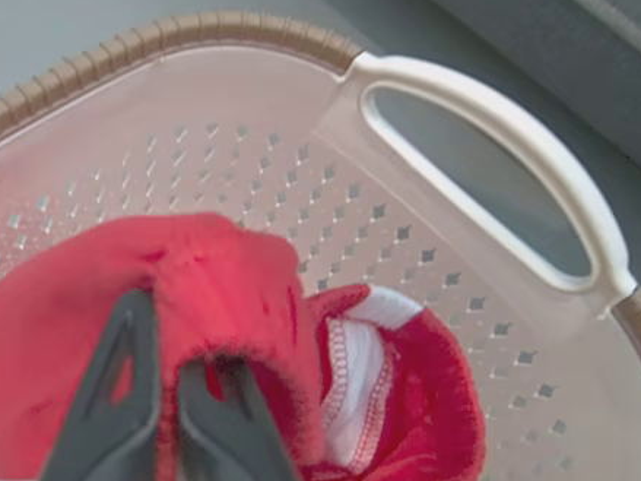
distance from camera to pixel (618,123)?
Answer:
That's 41.5 centimeters.
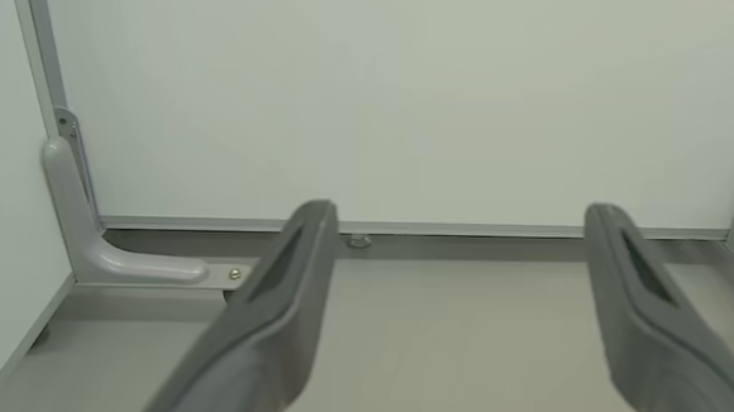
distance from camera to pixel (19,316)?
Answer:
That's 67.7 centimeters.
